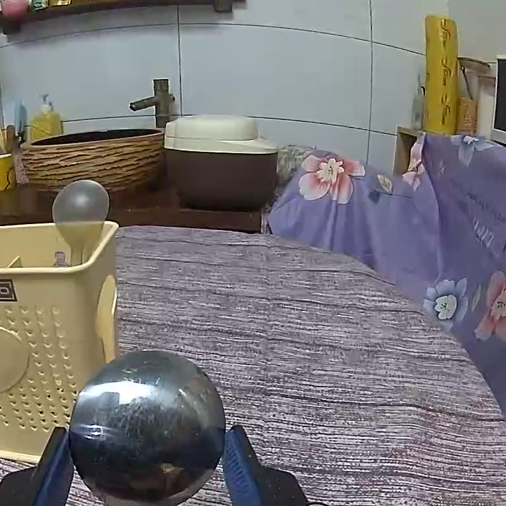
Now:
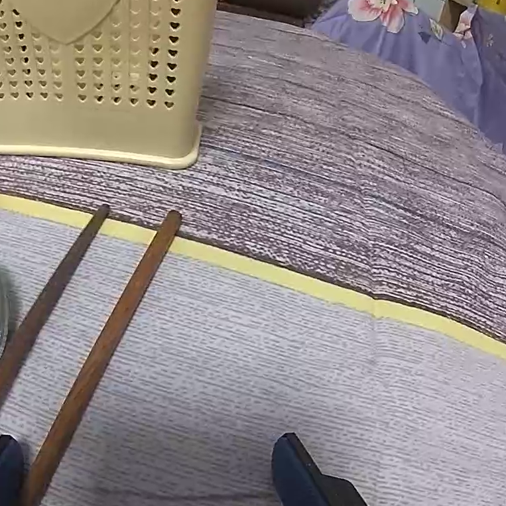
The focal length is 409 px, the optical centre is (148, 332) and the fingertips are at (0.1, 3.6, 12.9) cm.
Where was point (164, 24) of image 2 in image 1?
[64, 381]
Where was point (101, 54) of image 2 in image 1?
[27, 399]
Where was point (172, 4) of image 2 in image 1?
[66, 369]
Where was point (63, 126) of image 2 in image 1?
[13, 441]
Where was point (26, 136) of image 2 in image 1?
out of view
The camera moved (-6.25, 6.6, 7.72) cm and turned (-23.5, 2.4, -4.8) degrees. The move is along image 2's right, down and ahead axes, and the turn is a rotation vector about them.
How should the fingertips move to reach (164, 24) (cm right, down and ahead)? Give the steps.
Match in image 1: (64, 381)
Lens distortion: too large to triangulate
Depth by eye: about 14.1 cm
Right of the camera: about 0.7 cm
Down from the camera: about -13.5 cm
From the fingertips = (right, down, depth) - fingertips = (0.7, -13.5, 14.1) - (0.1, 3.6, 12.9) = (0.6, -17.1, 1.2) cm
Would the fingertips close on that exact spot? no
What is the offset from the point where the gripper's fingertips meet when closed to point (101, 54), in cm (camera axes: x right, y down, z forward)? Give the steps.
Match in image 1: (27, 399)
Lens distortion: too large to triangulate
Depth by eye: about 15.8 cm
Right of the camera: about -2.2 cm
Down from the camera: about -13.1 cm
From the fingertips = (right, down, depth) - fingertips = (-2.2, -13.1, 15.8) - (0.1, 3.6, 12.9) = (-2.3, -16.7, 2.9) cm
Would the fingertips close on that exact spot? no
